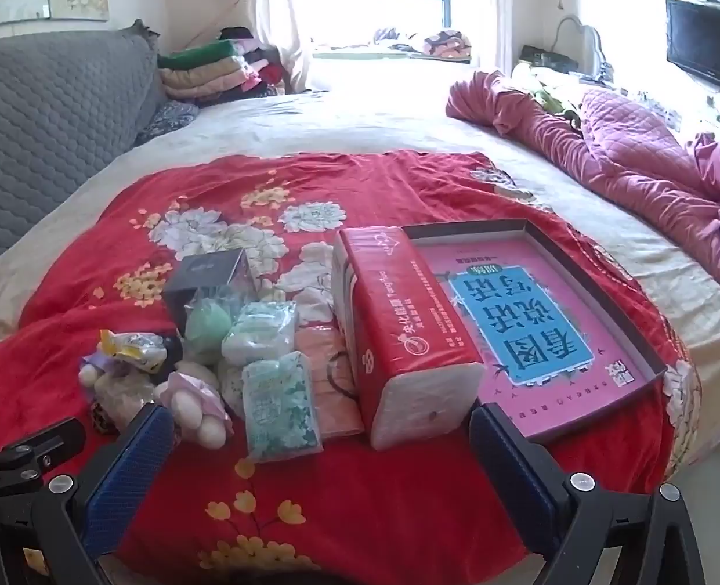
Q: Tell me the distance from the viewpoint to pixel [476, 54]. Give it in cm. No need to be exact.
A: 255 centimeters
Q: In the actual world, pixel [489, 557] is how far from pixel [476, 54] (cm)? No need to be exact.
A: 342 centimeters
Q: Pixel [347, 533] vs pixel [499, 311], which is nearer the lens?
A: Pixel [347, 533]
